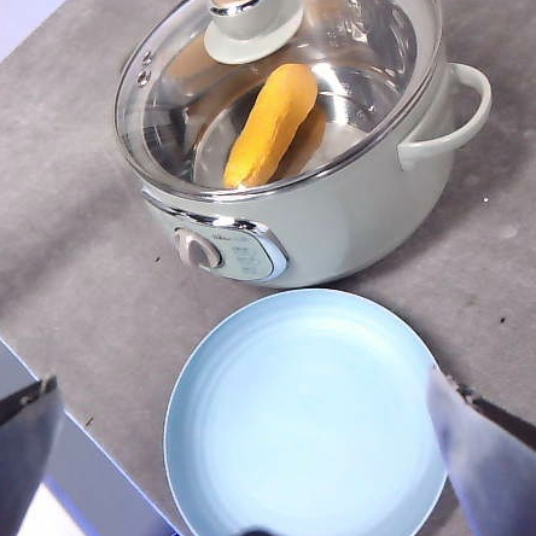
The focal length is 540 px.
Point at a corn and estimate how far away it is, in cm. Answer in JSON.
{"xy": [272, 124], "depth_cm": 42.2}
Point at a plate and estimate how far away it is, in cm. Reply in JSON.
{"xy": [306, 425], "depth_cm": 38.9}
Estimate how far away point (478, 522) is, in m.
0.107
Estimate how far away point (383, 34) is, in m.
0.420
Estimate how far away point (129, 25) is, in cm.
74.0
